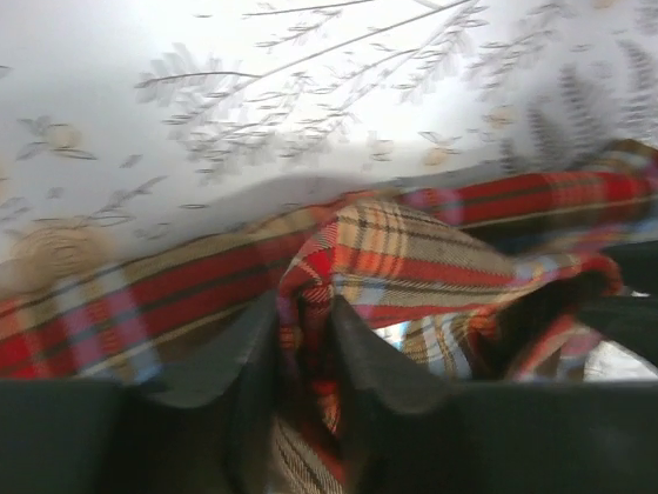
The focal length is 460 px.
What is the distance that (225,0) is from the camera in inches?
5.06

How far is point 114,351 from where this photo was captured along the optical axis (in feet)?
0.443

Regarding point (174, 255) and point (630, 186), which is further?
point (630, 186)

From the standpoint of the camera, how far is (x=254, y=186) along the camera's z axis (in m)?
0.166

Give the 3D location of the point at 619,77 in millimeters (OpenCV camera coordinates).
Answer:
(131, -76, 212)

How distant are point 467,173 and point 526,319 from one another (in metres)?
0.069

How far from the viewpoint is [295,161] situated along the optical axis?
0.550 ft

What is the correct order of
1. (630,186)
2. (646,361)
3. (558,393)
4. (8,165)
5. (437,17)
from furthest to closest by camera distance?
(630,186)
(646,361)
(437,17)
(8,165)
(558,393)

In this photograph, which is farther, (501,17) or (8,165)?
(501,17)

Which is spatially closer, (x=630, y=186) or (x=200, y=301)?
(x=200, y=301)

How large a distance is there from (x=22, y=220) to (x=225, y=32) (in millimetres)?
85

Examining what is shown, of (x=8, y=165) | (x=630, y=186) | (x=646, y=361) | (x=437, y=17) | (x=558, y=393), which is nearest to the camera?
(x=558, y=393)

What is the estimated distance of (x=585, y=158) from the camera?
0.235m

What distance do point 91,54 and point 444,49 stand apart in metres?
0.117

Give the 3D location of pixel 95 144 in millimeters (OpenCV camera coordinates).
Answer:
(-70, -31, 135)

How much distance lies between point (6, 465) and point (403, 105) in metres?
0.166

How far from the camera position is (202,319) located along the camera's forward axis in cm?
14.6

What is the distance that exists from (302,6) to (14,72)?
0.270 feet

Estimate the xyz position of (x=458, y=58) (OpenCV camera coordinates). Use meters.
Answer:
(0.048, -0.070, 0.172)

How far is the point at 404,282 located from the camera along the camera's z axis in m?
0.152

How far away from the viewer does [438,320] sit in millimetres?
193

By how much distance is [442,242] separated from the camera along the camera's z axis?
0.514 ft
